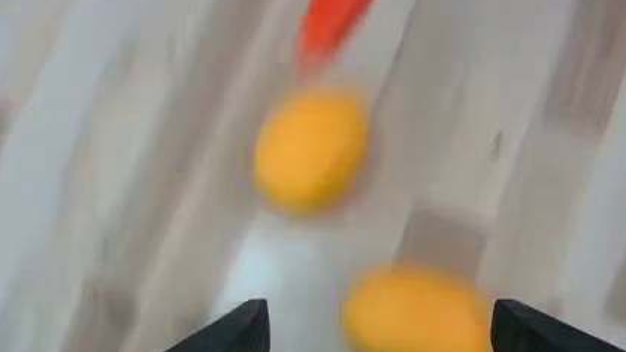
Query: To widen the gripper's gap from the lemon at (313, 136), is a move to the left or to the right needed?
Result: Right.
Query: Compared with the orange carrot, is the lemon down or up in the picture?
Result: Down.
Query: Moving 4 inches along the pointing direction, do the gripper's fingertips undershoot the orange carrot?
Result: Yes.
